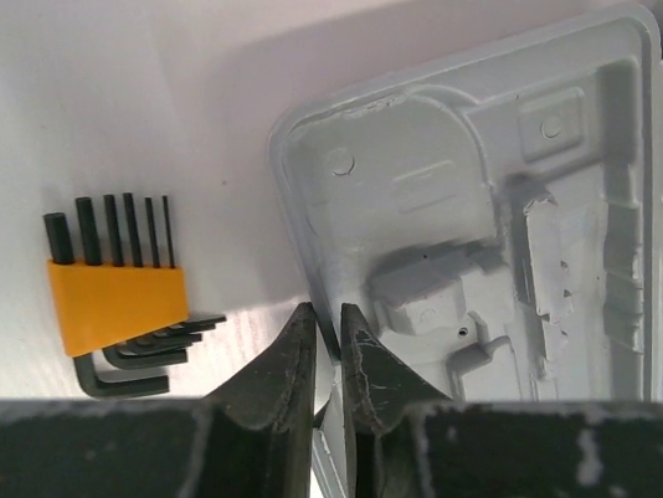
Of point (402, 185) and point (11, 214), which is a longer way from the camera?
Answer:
point (402, 185)
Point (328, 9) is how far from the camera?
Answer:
13.5 centimeters
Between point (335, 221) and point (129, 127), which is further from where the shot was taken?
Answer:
point (335, 221)
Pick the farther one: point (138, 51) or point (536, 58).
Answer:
point (536, 58)
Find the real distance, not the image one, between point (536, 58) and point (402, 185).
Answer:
5.6 centimeters
